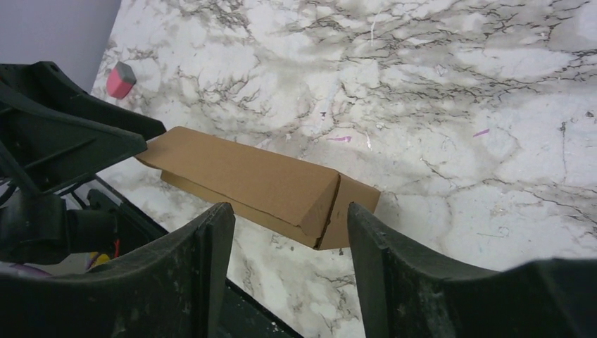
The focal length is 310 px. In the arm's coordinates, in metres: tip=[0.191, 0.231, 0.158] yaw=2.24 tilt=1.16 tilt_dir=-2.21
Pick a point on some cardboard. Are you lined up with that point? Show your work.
Cardboard: at (286, 193)
Spot straight below the gripper: (338, 216)
Gap right in the picture ~ -0.029 m
Gap up in the picture ~ 0.015 m
Picture right, in the arm's axes = (cos(yaw), sin(yaw)) = (cos(2.24), sin(2.24)) = (-0.620, 0.784)
Picture up, in the arm's axes = (-sin(yaw), cos(yaw)) = (-0.784, -0.620)
Move = gap right * picture right + gap up * picture up = -0.029 * (-0.620, 0.784) + 0.015 * (-0.784, -0.620) = (0.006, -0.032) m
Goal = tip + move = (0.191, 0.231) + (0.006, -0.032) = (0.197, 0.199) m
Distance to move = sqrt(0.006**2 + (-0.032)**2) = 0.033 m
Lined up (within 0.02 m)? 0.033 >= 0.02, so no
